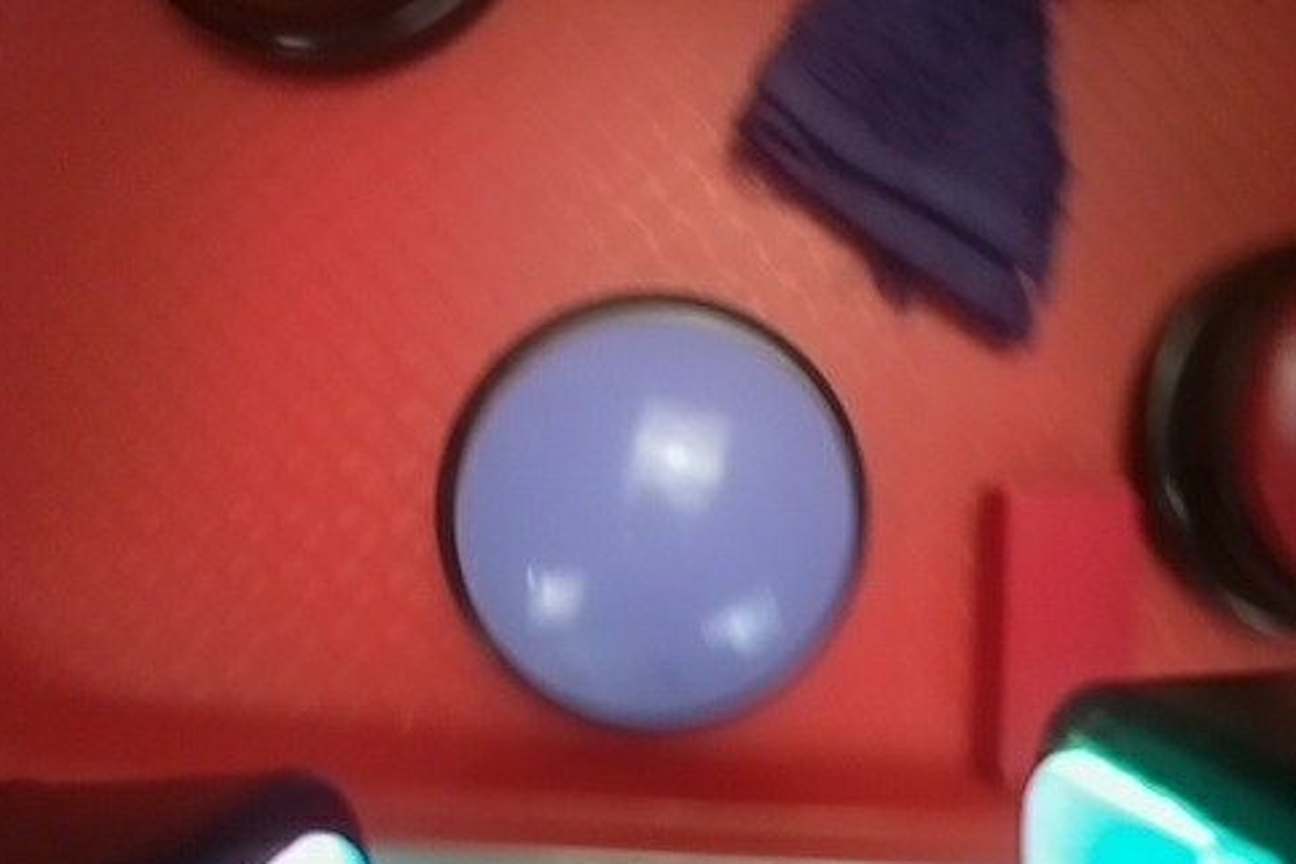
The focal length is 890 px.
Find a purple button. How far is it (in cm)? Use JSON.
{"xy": [653, 548], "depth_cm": 15.3}
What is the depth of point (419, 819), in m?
0.172
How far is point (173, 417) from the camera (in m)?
0.179
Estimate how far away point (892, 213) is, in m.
0.177
